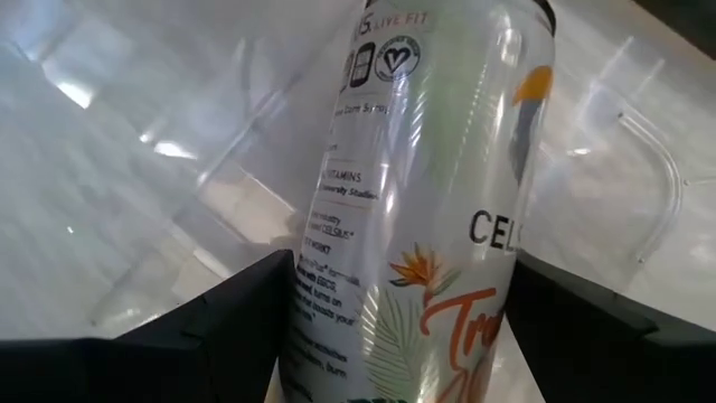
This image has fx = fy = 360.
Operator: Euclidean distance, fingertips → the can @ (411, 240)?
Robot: Approximately 1.3in.
